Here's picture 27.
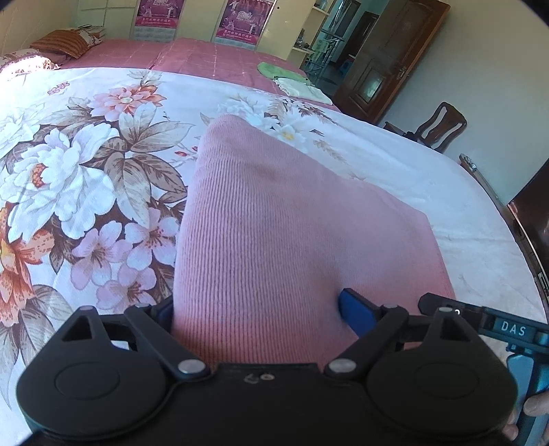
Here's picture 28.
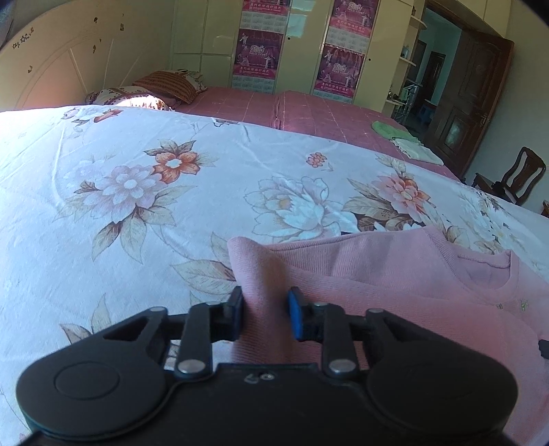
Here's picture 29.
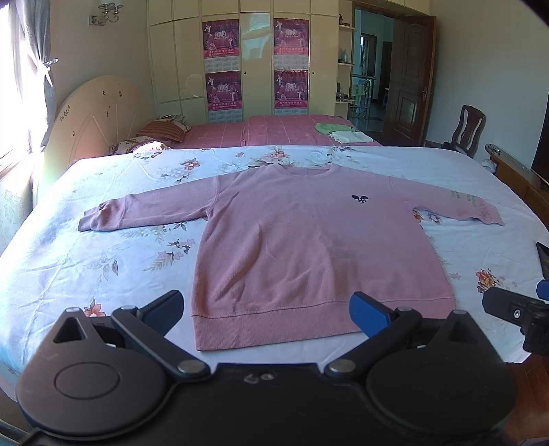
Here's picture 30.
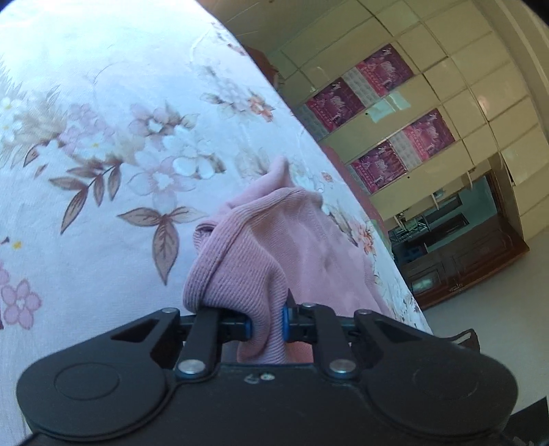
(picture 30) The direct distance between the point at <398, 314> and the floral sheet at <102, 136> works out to 49.1 cm.
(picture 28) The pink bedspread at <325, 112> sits 134.3 cm from the camera.
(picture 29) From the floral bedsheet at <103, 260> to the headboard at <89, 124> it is 129.5 cm.
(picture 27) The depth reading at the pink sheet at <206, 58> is 109.5 cm.
